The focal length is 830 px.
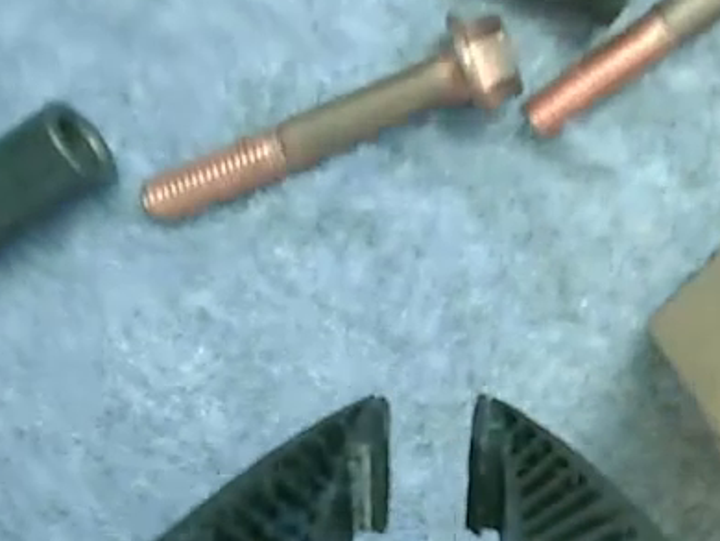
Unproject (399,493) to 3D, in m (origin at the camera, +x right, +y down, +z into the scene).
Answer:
(0.009, 0.049, 0.183)

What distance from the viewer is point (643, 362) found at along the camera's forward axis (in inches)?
6.74

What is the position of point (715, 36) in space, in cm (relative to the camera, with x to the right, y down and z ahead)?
(6.8, -4.5, 15.3)

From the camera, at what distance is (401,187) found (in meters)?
0.17

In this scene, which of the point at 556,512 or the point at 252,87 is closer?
the point at 556,512

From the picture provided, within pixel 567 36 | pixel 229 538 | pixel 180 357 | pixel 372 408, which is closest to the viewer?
pixel 229 538

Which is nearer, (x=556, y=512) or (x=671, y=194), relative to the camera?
(x=556, y=512)

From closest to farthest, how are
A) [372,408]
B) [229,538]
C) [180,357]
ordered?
1. [229,538]
2. [372,408]
3. [180,357]

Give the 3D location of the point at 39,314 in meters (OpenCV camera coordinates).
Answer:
(-0.065, 0.009, 0.178)

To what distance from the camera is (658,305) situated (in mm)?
168

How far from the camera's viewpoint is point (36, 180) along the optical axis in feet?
0.51

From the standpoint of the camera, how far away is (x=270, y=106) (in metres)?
0.16

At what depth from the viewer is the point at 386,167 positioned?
0.539 feet

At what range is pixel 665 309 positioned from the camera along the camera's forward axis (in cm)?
16.5

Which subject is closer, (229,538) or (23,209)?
(229,538)

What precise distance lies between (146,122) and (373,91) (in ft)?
0.15

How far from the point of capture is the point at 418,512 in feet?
0.60

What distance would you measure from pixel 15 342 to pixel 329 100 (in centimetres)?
8.3

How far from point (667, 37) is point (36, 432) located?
0.15 metres

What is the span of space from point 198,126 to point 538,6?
0.226ft

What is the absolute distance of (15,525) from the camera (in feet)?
0.63

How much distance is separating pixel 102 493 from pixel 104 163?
0.07 metres

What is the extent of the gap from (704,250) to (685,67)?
3.7cm
